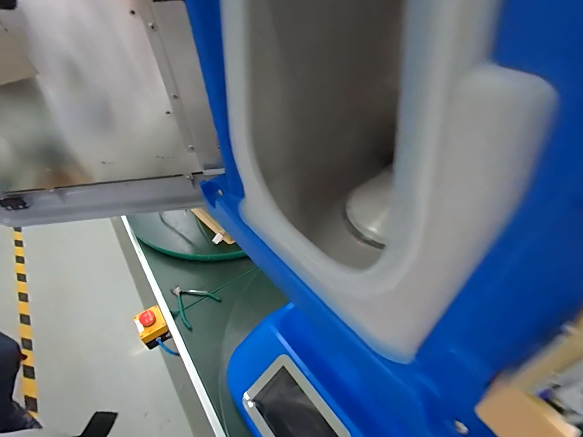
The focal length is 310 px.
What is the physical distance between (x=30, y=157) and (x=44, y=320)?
1.15 metres

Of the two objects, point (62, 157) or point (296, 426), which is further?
point (62, 157)

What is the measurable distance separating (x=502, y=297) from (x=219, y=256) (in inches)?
32.87

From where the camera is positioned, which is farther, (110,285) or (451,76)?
(110,285)

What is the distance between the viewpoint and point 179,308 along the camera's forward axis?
0.85 meters

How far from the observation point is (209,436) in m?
1.11

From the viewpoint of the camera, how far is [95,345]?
149.8 centimetres

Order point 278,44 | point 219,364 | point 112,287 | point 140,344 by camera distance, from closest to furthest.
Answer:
point 278,44 → point 219,364 → point 140,344 → point 112,287

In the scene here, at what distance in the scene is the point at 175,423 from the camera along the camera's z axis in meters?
1.16

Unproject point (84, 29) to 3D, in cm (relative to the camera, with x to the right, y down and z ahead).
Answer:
(-35.6, -32.5, 53.6)

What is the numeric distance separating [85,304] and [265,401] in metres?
1.26

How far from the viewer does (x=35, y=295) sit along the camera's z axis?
1.60 metres

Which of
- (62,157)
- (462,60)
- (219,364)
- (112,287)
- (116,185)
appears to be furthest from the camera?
(112,287)

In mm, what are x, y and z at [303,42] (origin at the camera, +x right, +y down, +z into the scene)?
(12, -172, 306)

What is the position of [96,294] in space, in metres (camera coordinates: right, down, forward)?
(-1.035, 0.403, 1.656)

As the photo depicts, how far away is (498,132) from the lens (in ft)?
0.38

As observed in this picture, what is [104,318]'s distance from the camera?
159.6 centimetres

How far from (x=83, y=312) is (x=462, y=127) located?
1.94 metres

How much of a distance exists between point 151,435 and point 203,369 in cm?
66.5

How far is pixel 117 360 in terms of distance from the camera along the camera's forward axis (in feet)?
4.75

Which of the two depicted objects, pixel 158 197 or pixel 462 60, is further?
pixel 158 197

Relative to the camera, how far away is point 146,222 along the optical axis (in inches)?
39.39

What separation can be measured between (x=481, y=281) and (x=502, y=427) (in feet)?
0.22
